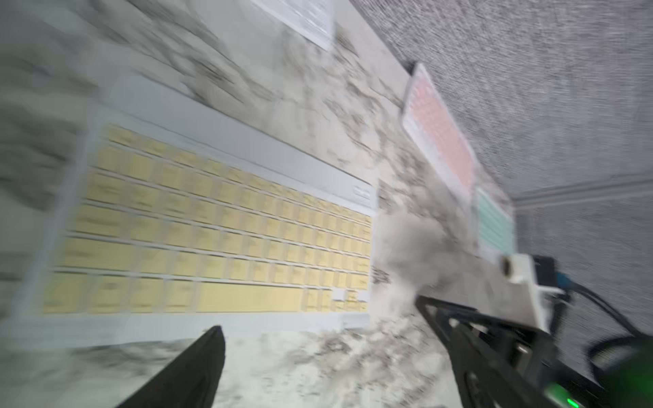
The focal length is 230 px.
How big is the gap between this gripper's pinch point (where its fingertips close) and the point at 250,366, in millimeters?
110

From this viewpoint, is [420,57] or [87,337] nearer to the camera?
[87,337]

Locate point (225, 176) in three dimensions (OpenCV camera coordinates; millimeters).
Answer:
(-81, -22, 169)

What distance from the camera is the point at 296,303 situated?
0.197m

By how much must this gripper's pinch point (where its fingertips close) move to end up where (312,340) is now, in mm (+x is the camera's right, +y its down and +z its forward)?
(-19, 60, 107)

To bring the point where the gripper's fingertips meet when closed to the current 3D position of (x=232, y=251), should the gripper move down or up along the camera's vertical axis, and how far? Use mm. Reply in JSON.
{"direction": "up", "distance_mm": 21}

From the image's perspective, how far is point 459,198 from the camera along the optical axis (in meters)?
0.456

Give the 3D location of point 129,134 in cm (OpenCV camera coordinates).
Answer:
(-12.2, -4.1, 13.6)

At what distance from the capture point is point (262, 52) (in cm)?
20.2

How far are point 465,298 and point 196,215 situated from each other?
0.456 m

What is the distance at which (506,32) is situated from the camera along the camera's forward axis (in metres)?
0.354

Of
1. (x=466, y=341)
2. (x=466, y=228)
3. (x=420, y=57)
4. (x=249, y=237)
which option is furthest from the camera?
(x=466, y=228)

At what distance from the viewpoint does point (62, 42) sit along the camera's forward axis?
0.123 metres

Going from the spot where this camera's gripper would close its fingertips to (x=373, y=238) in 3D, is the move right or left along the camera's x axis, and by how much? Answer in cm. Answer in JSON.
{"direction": "right", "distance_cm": 4.7}

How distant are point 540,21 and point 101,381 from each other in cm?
58.8

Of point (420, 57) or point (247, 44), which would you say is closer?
point (247, 44)

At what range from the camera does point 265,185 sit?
189 mm

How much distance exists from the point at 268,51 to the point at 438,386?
447 millimetres

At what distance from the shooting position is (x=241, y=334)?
16.5 centimetres

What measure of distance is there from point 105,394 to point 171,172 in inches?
4.60

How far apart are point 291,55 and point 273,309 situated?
220mm

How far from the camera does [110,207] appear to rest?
12.7cm

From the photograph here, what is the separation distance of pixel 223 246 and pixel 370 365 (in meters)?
0.196

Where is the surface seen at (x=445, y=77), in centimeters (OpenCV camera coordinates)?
(21.2, -23.1, 43.2)

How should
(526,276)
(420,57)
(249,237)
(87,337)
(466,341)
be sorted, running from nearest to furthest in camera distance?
(466,341) < (87,337) < (249,237) < (526,276) < (420,57)

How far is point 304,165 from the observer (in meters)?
0.218

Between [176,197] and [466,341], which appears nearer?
[466,341]
